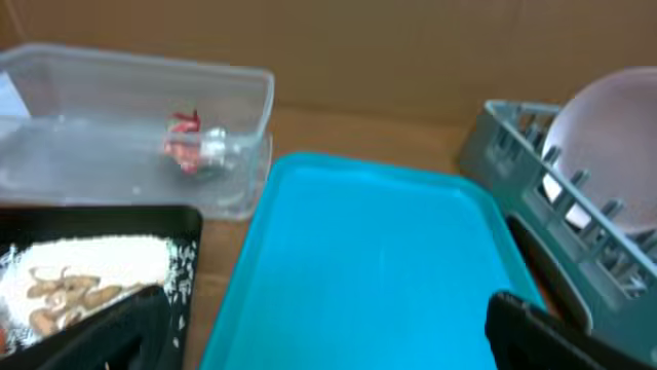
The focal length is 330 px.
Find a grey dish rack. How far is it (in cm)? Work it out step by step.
Location: (593, 260)
Edges: (535, 260), (615, 199)
Size in the image = sqrt((615 - 535)^2 + (260 - 199)^2) = 101 px
True size ≈ 10.4 cm
Distance = focal length * true size / size in the image = 330 * 10.4 / 101 = 34.0 cm
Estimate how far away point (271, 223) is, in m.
0.38
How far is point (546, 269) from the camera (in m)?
0.36
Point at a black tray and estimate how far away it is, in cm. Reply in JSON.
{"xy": [31, 225], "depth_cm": 30.4}
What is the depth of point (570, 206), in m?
0.34
